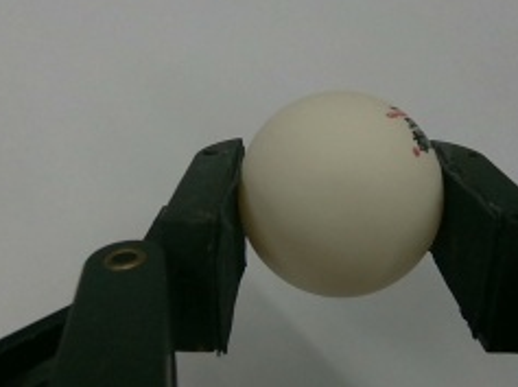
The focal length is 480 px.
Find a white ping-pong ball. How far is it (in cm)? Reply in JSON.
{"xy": [339, 186], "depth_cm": 7.4}
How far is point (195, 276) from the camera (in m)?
0.071
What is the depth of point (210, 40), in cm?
20.8
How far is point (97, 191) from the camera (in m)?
0.162
